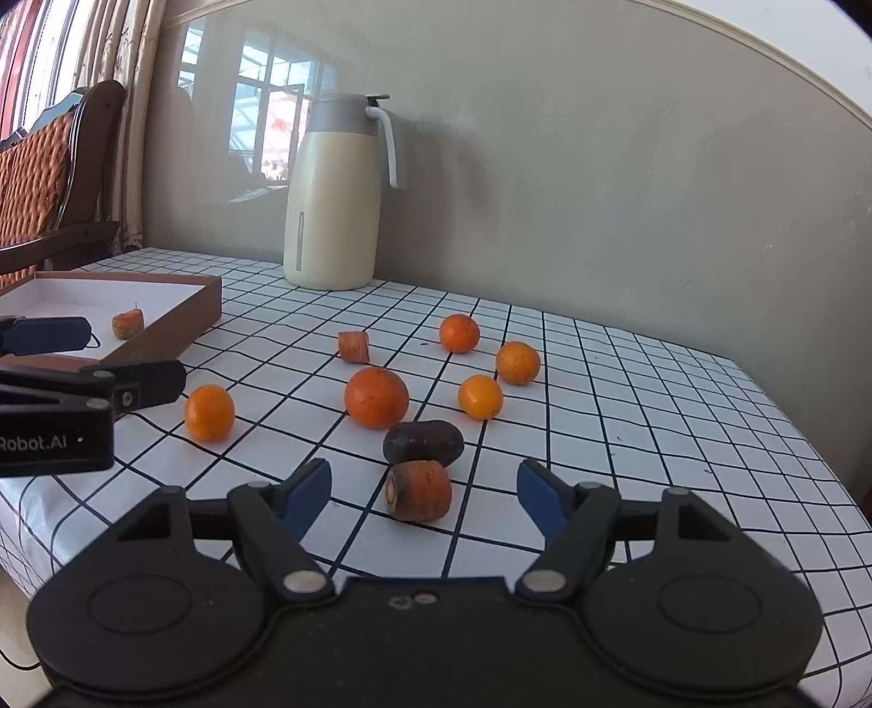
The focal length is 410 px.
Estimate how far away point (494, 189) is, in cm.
56.3
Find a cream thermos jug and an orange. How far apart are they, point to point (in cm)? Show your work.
Cream thermos jug: at (334, 193), depth ≈ 48.4 cm
Orange: at (376, 394), depth ≈ 25.9 cm
Offset across the image ≈ 26.0 cm
Depth offset = 48.4 − 25.9 = 22.5 cm
Distance = √(offset across the image² + depth offset²) = √(26.0² + 22.5²) = 34.4 cm
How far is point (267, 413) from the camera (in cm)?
26.9
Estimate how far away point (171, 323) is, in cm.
29.8
